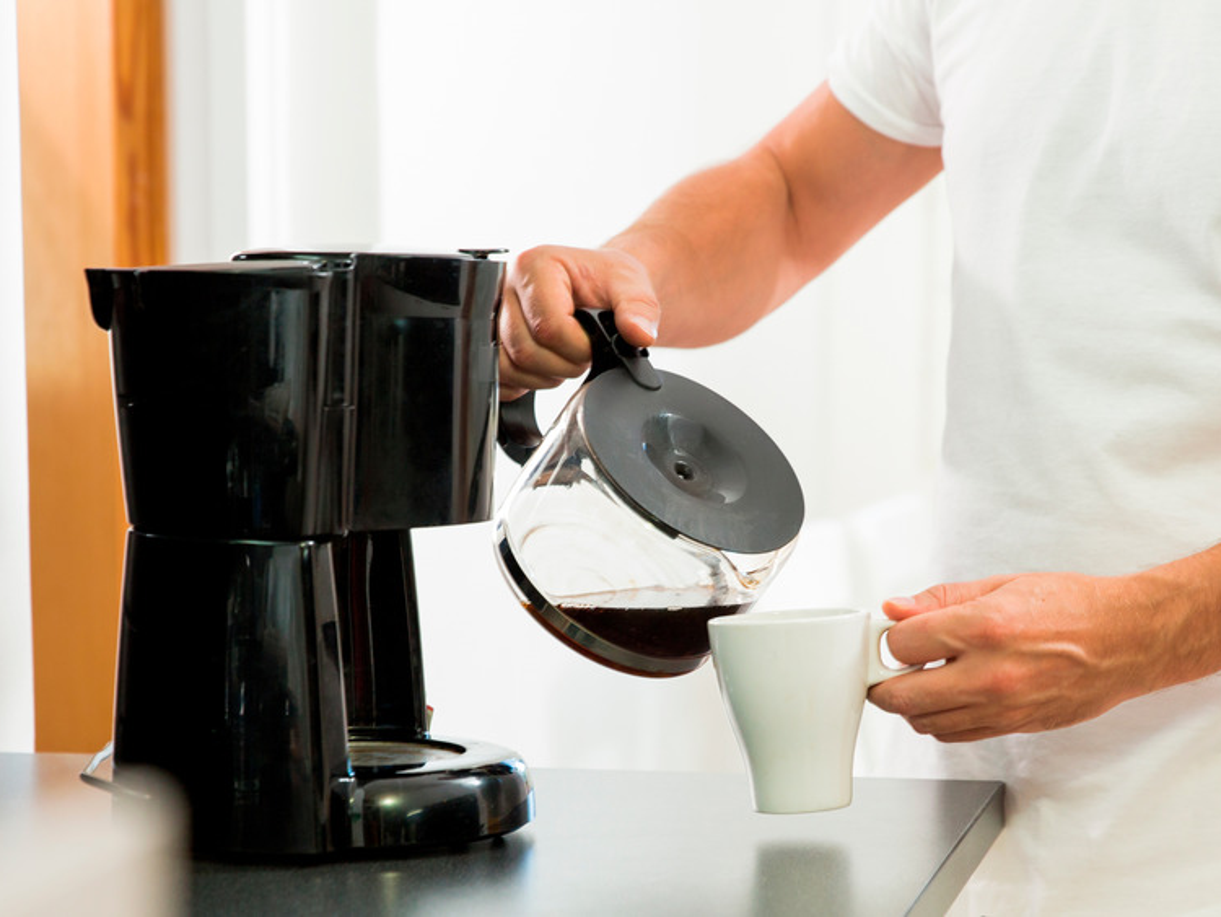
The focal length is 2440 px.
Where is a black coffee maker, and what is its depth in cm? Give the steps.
Position in the image: (301, 539)
Endpoints: (292, 251), (311, 852)
Size in the image = √((311 - 292)² + (852 - 251)²) = 601 px
Actual size ≈ 29.2 cm
Depth = focal length · actual size / size in the image = 2440 · 29.2 / 601 = 118.5 cm
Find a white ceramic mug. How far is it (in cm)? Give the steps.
Position in the image: (800, 697)
Endpoints: (793, 811), (803, 609)
Size in the image = √((803 - 793)² + (811 - 609)²) = 202 px
Actual size ≈ 9.9 cm
Depth = focal length · actual size / size in the image = 2440 · 9.9 / 202 = 119.6 cm
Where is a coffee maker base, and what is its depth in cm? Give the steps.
Position in the image: (368, 800)
Endpoints: (85, 780), (531, 794)
Size in the image = √((531 - 85)² + (794 - 780)²) = 446 px
Actual size ≈ 21.9 cm
Depth = focal length · actual size / size in the image = 2440 · 21.9 / 446 = 119.8 cm
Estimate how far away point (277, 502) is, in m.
1.173
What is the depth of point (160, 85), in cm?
177.4
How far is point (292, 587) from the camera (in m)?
1.177
